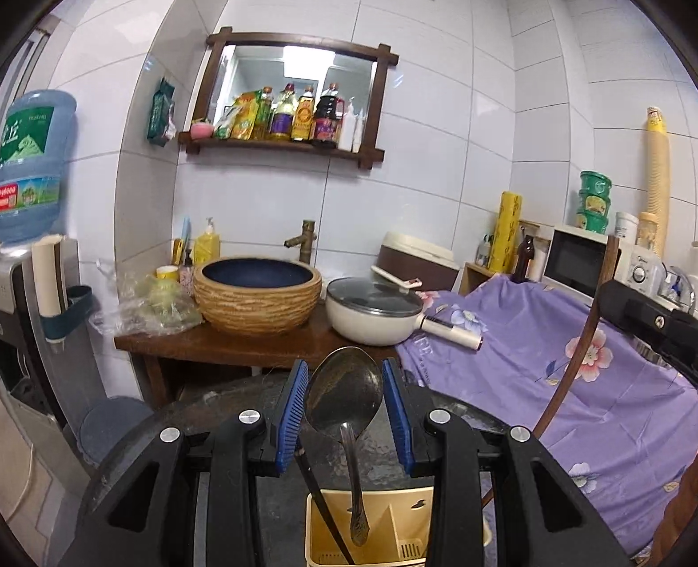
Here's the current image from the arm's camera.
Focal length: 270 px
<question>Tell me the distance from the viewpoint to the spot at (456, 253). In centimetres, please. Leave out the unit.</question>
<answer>118.8</answer>
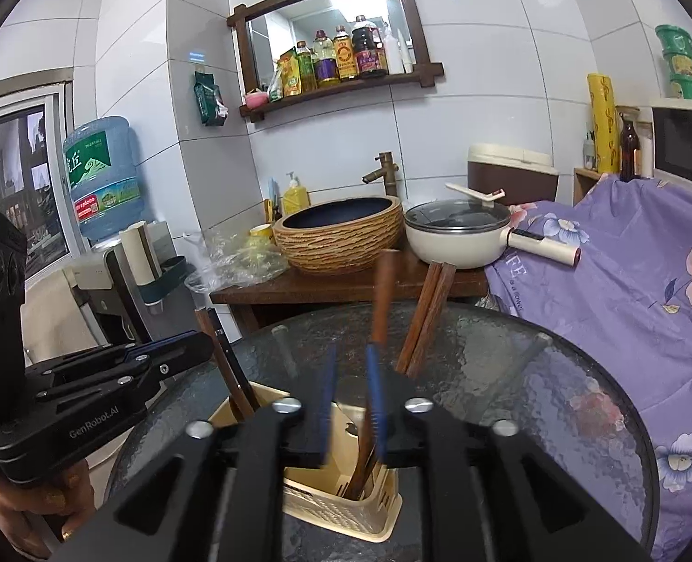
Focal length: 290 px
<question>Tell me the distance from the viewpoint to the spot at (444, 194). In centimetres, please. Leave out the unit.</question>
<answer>97.7</answer>
